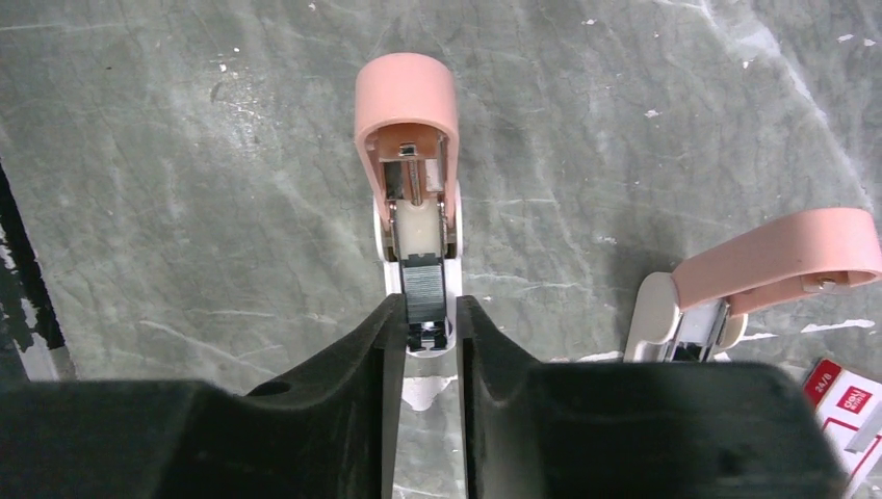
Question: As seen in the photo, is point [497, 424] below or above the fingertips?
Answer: Below.

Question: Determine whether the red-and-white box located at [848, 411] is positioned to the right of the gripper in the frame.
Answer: yep

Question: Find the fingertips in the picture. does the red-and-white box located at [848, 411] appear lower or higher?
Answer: Lower.

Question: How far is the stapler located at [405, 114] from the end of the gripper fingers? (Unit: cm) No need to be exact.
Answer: About 8 cm.

